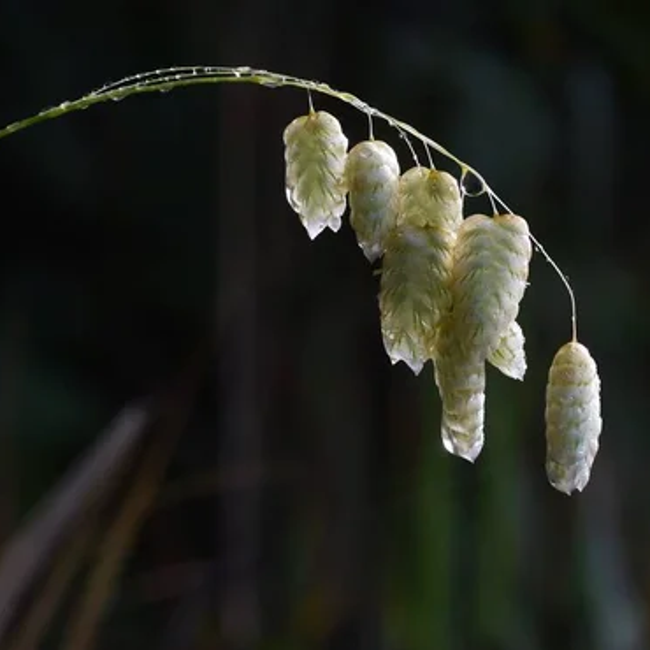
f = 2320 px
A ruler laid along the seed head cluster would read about 5 cm.
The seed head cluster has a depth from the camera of 24 cm.
